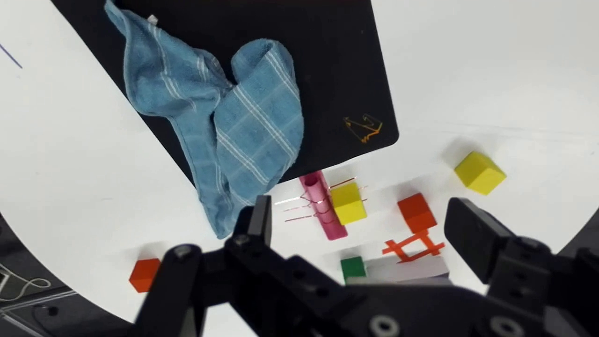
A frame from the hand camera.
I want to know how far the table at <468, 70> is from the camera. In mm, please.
476
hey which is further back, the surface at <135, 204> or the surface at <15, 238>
surface at <15, 238>
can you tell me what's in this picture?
a robot gripper is over a white table with a blue checked cloth lying partly on a black mat, plus some small colored blocks and a pink object nearby.
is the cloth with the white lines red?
no, it's blue
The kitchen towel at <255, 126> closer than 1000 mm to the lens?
yes
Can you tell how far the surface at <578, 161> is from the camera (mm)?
589
